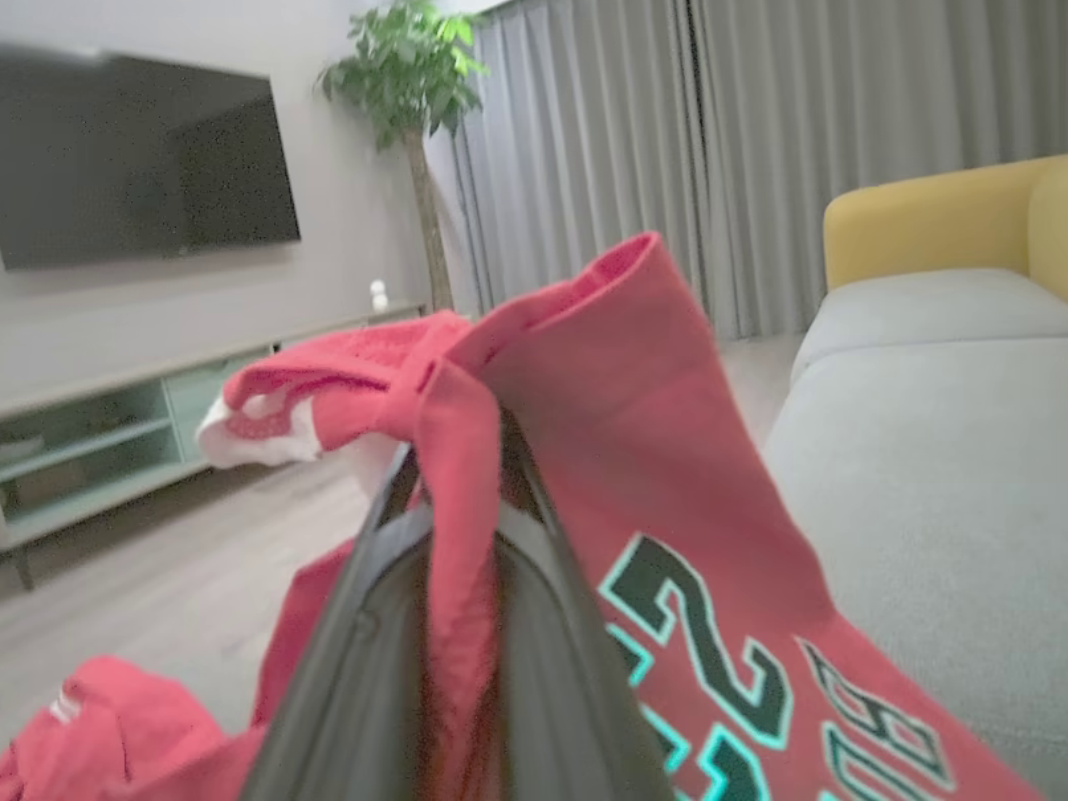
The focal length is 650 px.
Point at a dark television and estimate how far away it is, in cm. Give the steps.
Position in the image: (127, 143)
Endpoints: (117, 56), (134, 254)
Apparent span = √((134 - 117)² + (254 - 56)²) = 199 px
Real span ≈ 70.1 cm
Distance from the camera = focal length · real span / apparent span = 650 · 70.1 / 199 = 229.0 cm
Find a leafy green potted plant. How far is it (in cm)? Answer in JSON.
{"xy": [410, 68], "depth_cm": 313.3}
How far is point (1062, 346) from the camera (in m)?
1.040
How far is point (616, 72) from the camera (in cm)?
347.6
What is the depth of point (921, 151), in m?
2.840
